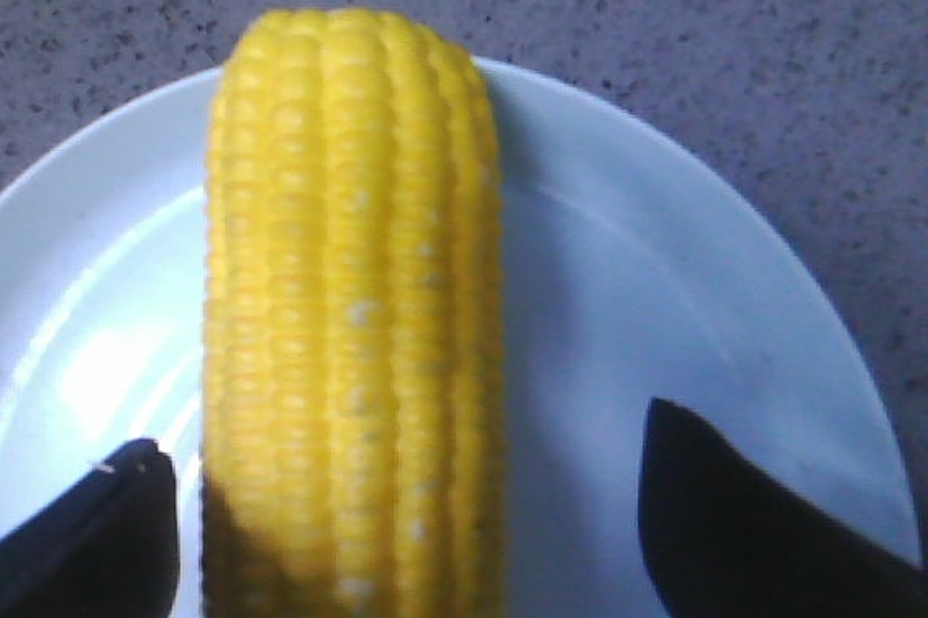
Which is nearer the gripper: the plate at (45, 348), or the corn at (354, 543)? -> The corn.
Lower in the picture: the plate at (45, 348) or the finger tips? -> The finger tips.
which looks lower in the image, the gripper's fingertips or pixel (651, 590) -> Pixel (651, 590).
